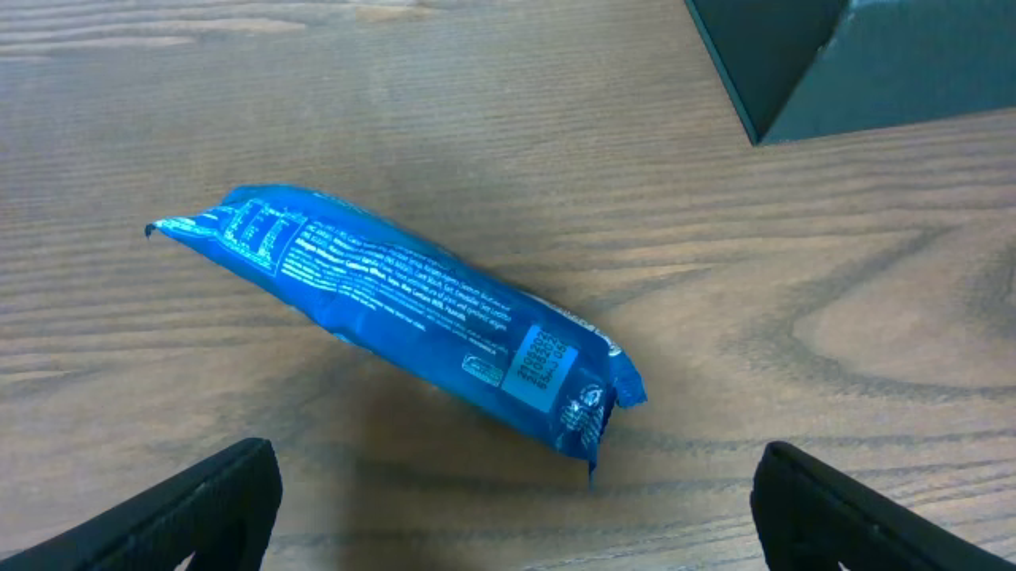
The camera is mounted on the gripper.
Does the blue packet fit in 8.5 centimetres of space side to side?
yes
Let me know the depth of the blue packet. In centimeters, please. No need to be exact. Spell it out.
eighteen centimetres
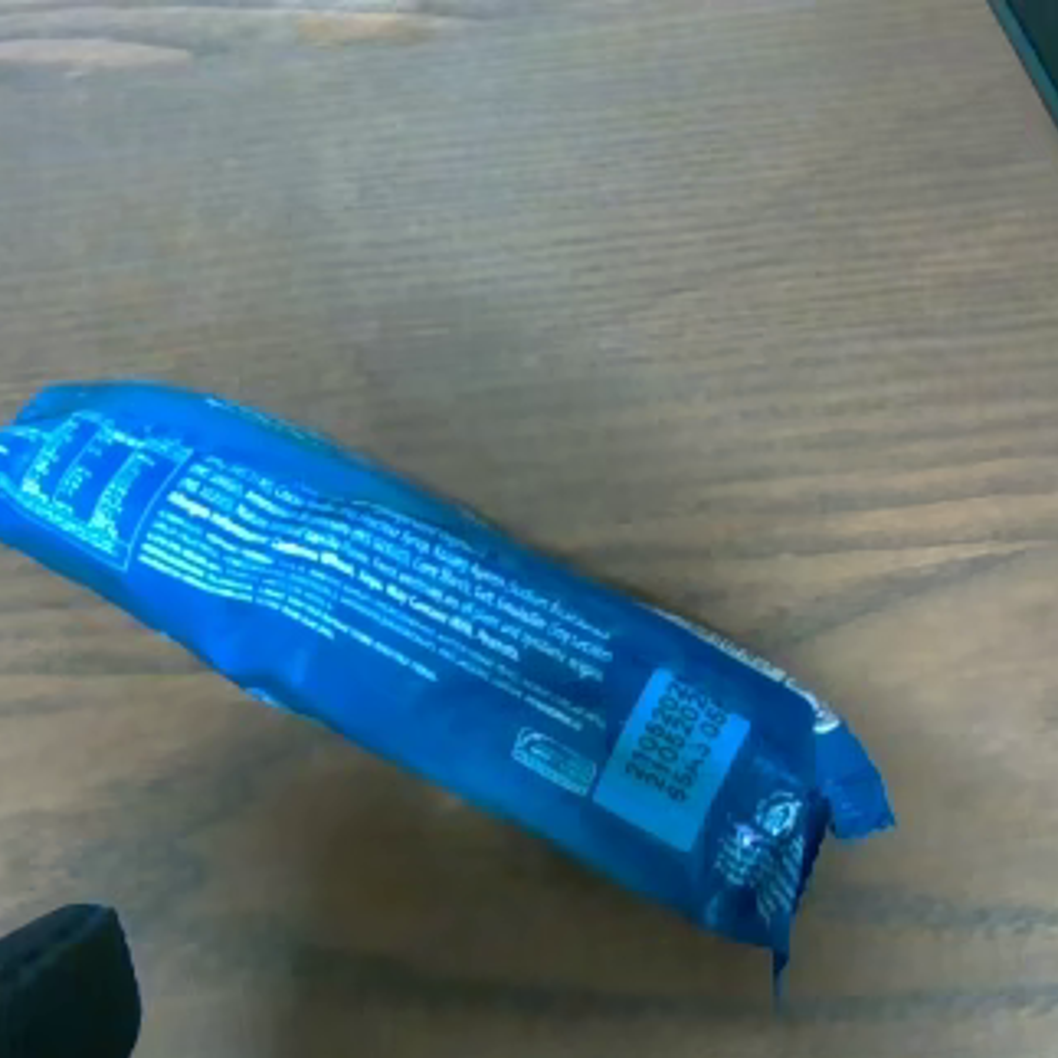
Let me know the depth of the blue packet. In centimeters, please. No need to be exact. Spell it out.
seventeen centimetres
